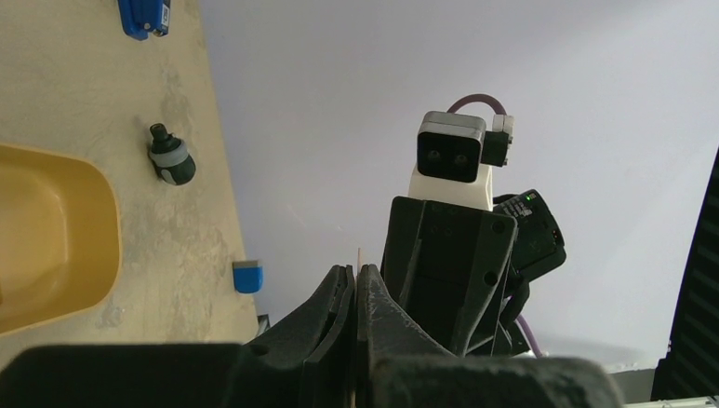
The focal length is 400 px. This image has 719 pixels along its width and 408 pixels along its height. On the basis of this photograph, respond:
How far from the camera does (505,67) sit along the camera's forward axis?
666 millimetres

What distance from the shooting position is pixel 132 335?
0.380 metres

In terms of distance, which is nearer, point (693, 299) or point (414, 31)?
point (414, 31)

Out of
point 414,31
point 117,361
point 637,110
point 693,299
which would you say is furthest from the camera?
point 693,299

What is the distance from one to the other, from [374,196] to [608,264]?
0.540 m

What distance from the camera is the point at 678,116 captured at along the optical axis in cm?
71.8

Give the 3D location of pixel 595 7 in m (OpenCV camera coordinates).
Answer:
(0.393, -0.325, 0.641)

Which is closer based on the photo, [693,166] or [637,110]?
[637,110]

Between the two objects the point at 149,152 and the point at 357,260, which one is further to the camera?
the point at 357,260

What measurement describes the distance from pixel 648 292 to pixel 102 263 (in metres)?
1.030

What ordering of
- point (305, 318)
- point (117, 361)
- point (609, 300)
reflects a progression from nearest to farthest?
1. point (117, 361)
2. point (305, 318)
3. point (609, 300)

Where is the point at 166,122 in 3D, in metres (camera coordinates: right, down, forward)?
(-0.226, -0.096, 0.479)

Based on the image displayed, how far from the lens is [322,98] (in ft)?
2.188

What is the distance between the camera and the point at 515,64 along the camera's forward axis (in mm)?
666

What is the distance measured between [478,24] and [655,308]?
769 millimetres

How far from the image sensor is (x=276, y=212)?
0.733m

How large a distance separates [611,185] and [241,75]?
0.718 meters

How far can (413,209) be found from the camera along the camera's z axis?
260 mm

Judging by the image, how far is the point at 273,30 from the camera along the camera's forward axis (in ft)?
2.069

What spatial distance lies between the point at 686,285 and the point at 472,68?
2.622 m

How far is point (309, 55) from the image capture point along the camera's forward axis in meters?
0.644

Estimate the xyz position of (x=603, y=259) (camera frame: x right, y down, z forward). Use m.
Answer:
(0.522, 0.119, 0.826)

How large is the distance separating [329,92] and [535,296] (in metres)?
0.606
